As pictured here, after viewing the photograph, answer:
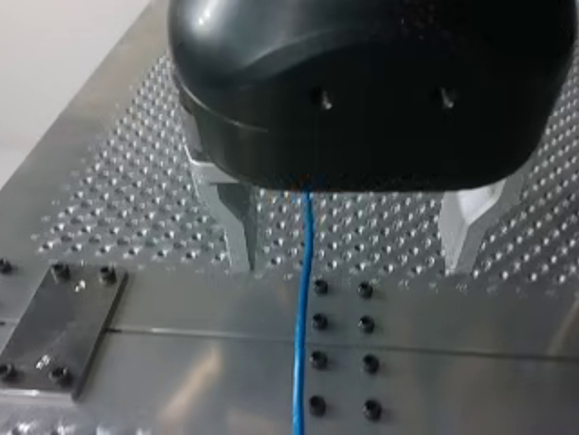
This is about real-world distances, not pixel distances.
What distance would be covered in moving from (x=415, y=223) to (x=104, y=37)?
4.257 ft

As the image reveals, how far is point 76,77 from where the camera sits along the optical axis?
5.124 ft

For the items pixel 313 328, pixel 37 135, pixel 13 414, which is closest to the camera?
pixel 13 414

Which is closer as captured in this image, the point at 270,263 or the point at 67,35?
the point at 270,263

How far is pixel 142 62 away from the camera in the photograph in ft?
2.097

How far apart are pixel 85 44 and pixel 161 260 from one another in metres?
1.293

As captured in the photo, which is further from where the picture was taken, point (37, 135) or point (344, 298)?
point (37, 135)

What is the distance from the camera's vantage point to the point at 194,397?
301 mm

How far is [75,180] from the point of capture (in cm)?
45.8

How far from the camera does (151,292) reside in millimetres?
362

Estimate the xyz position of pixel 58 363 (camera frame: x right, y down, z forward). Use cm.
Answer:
(-12.9, 8.2, 31.2)

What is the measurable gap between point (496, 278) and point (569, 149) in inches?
8.42

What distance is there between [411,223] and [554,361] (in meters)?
0.144

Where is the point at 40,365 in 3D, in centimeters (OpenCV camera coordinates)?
(-13.8, 8.2, 31.0)

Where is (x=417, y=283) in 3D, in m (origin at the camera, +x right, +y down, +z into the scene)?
(0.088, 0.045, 0.373)

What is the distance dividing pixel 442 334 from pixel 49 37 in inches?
57.69

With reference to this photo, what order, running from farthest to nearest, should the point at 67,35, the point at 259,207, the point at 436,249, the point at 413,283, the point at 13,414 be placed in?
1. the point at 67,35
2. the point at 259,207
3. the point at 436,249
4. the point at 413,283
5. the point at 13,414

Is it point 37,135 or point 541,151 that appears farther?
point 37,135

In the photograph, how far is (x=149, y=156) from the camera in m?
0.489

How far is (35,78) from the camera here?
157.6 cm

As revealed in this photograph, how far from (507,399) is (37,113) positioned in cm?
164.6

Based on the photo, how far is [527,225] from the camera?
426mm

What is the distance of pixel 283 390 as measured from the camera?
0.305m
